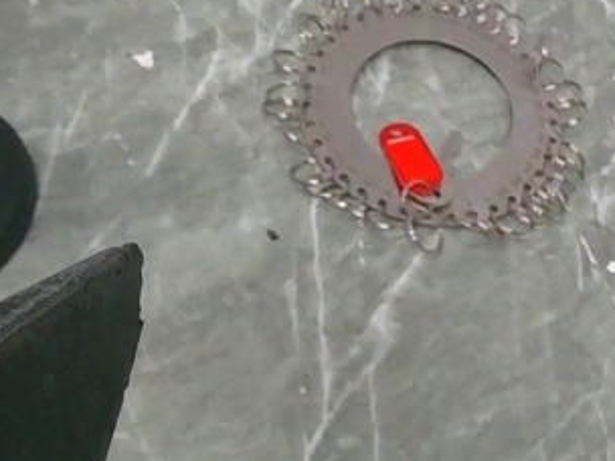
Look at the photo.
Measure how much further back the spot at (221, 31) is relative to the spot at (520, 371). Write numbers in words. -> eight centimetres
how far away is the spot at (607, 160) from the camera in this shot
Write numbers in words. -> forty-five centimetres
Checking: how far is the spot at (7, 98) from the spot at (298, 261)? Write numbers in words. -> sixteen centimetres
What's the depth to the spot at (7, 98)? Write numbers in words. -> forty-four centimetres
What's the range from the camera to the spot at (571, 255)? Write numbers in words. -> forty-two centimetres
Which is the more distant of the spot at (298, 261) and the spot at (98, 459)? -> the spot at (298, 261)
